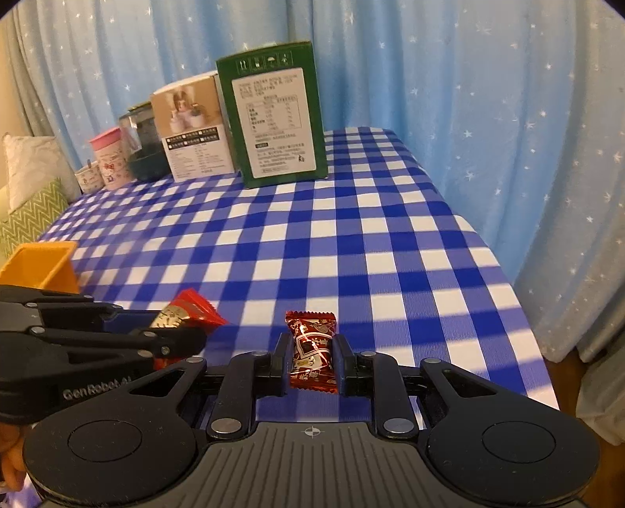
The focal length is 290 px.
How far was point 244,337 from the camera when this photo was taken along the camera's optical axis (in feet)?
0.765

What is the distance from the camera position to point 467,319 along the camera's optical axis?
0.711 ft

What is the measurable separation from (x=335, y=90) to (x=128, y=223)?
1.688 feet

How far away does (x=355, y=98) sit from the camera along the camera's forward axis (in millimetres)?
596

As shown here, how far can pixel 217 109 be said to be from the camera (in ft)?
1.403

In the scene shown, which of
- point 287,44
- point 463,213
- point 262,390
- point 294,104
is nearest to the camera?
point 262,390

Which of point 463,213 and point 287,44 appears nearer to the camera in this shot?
point 287,44

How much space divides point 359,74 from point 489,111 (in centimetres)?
31.0

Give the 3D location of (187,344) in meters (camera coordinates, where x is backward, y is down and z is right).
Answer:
(-0.160, 0.054, -0.076)

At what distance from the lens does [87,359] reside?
0.287 ft

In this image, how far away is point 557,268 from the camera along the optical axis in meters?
0.681

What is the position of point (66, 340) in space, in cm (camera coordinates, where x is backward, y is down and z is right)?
(-8.9, 3.5, -10.6)

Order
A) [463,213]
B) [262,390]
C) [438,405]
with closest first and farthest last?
[438,405] < [262,390] < [463,213]

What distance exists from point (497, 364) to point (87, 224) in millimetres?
655

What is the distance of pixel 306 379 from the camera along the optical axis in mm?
125

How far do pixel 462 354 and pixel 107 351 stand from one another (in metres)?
0.226

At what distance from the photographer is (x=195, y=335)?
0.553 ft

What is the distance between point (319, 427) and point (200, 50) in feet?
2.880

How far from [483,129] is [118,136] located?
84.9 cm

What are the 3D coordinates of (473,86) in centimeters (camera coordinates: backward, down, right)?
(-50.9, -38.2, 35.9)

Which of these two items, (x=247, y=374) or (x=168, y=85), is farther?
(x=168, y=85)

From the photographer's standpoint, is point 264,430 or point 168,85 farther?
point 168,85

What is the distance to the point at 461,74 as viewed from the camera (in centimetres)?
50.3
